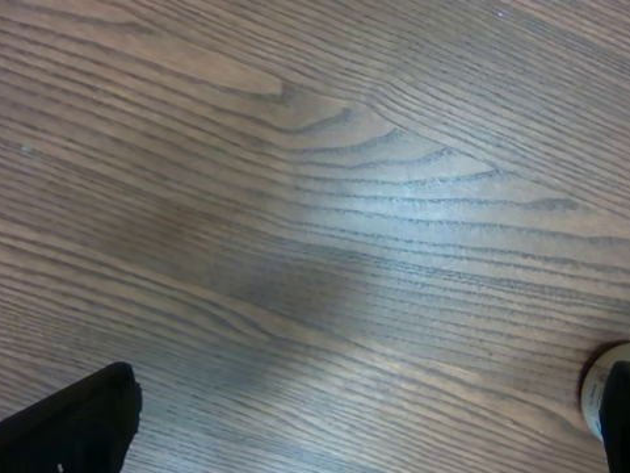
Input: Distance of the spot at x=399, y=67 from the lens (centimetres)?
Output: About 23.7 cm from the camera.
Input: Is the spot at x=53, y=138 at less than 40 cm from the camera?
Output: Yes.
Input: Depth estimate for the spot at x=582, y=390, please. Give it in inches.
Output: Its depth is about 3.2 in.
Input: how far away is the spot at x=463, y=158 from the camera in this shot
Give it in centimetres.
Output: Estimated at 24.1 cm.
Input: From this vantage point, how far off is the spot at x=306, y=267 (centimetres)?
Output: 24.3 cm or so.
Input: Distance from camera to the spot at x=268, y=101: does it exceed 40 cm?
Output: No.
